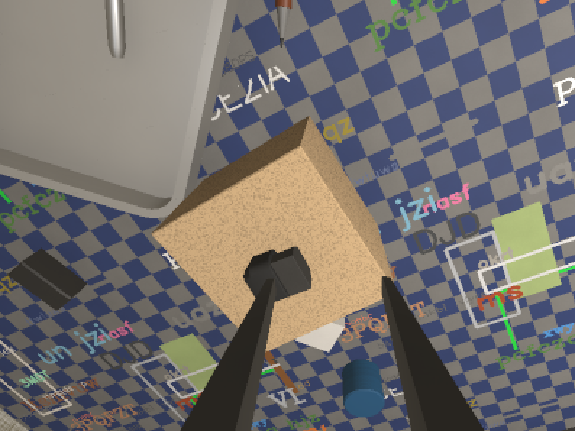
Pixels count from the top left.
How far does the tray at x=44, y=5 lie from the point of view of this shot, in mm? 221 millimetres
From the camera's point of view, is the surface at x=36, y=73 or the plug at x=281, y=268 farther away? The surface at x=36, y=73
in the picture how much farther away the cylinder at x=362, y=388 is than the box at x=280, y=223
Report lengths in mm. 135 millimetres
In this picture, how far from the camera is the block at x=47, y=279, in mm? 312 millimetres
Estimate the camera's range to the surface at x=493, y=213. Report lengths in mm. 252 millimetres
